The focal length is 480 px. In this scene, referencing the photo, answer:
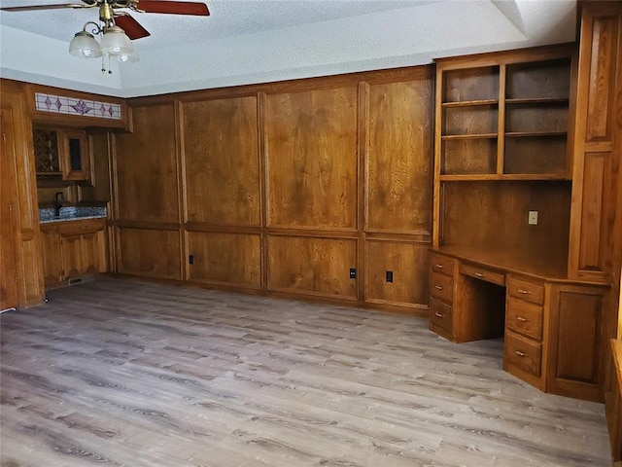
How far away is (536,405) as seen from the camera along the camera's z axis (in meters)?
3.00

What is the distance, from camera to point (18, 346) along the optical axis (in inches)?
163

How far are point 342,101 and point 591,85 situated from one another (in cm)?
264

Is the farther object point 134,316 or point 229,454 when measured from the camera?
point 134,316

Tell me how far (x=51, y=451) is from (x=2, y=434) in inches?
16.4

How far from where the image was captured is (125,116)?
21.4 feet

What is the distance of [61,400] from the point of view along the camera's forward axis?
10.4 feet

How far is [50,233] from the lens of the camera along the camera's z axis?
630 cm

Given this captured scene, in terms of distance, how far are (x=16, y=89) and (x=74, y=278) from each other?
2.64 metres

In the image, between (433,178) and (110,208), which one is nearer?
(433,178)

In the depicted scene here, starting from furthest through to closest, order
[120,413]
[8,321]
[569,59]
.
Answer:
[8,321] > [569,59] > [120,413]

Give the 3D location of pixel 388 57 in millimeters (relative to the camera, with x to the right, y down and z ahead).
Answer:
(716, -1627, 4457)

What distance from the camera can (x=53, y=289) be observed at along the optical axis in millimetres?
6320

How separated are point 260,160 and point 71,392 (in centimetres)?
325

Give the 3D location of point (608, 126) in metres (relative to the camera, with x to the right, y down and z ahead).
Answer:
(1.79, -0.64, 2.88)

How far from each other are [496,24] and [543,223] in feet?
5.75

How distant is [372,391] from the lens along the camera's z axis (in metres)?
3.23

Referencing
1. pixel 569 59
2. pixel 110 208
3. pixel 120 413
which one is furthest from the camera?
pixel 110 208

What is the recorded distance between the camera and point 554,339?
3.11m

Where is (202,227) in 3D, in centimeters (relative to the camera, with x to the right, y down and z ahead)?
(-139, -8, 619)

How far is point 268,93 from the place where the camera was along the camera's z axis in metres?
5.52

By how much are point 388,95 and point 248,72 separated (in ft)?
5.01

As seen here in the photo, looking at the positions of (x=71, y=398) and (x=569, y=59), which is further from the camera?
(x=569, y=59)
